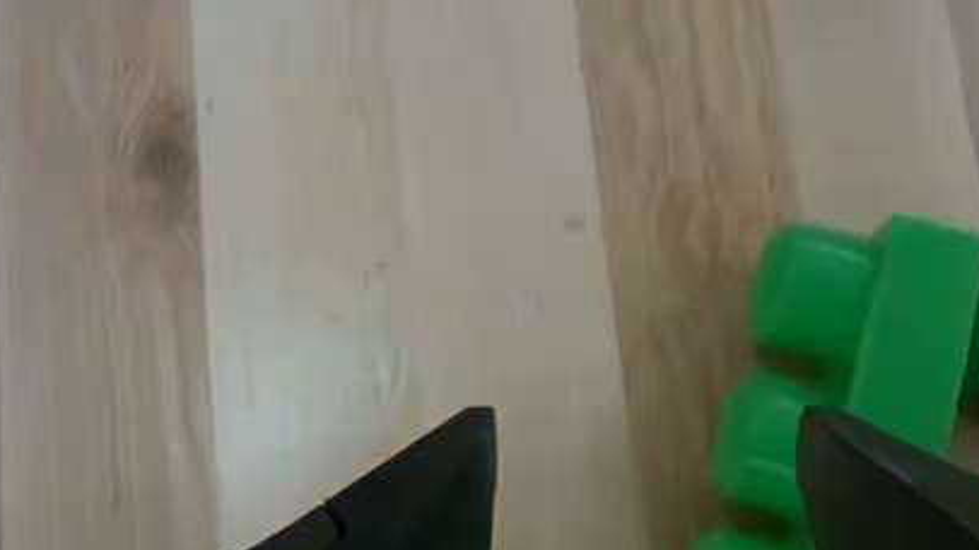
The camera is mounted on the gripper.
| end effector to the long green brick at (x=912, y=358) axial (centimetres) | 3.5 |
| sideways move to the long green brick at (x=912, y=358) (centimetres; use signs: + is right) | +4.9 |
